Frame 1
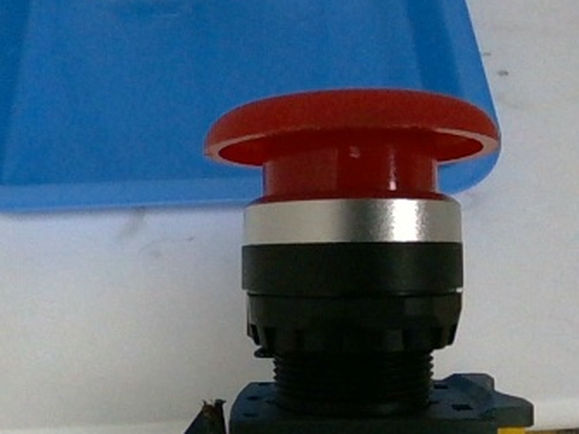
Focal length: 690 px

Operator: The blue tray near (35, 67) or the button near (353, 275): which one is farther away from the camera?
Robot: blue tray
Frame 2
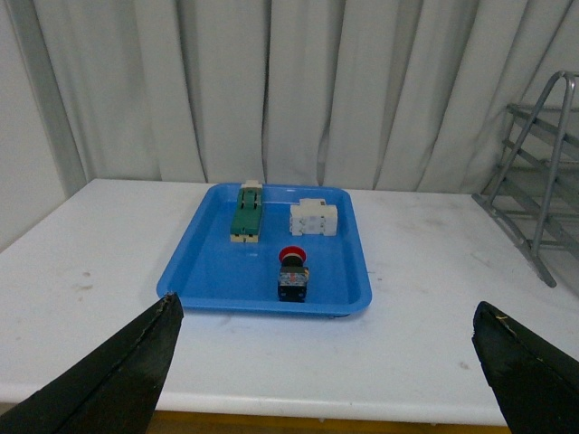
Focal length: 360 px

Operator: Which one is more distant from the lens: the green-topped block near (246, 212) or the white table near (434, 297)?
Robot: green-topped block
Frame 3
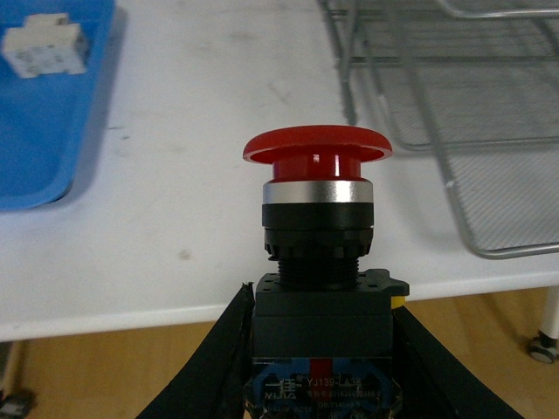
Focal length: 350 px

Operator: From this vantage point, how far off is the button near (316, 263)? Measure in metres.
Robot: 0.081
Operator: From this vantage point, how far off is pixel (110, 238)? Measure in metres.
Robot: 0.309
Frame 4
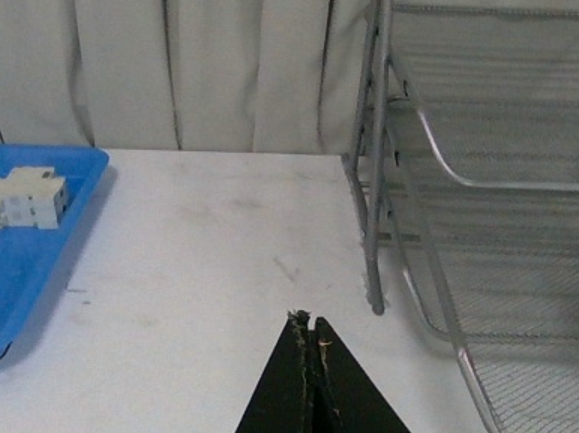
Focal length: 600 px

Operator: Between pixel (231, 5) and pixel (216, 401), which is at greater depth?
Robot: pixel (231, 5)
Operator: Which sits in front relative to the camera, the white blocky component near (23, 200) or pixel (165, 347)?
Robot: pixel (165, 347)
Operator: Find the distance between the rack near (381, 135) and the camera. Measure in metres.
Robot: 0.509
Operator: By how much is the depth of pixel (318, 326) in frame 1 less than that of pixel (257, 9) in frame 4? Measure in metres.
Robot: 0.567
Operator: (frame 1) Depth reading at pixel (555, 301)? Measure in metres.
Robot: 0.321
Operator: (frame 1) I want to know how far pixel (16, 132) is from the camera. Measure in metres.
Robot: 0.361
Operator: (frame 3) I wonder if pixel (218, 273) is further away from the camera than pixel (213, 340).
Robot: yes
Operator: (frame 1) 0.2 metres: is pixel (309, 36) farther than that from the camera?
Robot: yes
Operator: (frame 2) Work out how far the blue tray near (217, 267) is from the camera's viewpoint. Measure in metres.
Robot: 0.531
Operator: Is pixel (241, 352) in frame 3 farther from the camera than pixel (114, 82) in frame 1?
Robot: no
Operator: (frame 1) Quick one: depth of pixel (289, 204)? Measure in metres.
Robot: 0.081
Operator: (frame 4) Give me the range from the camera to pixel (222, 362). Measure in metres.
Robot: 0.454
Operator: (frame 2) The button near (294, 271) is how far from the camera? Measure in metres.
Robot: 0.465
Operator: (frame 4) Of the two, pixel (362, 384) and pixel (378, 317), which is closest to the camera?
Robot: pixel (362, 384)
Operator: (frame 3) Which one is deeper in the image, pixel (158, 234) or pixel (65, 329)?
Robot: pixel (158, 234)
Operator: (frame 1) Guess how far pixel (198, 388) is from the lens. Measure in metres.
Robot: 0.293
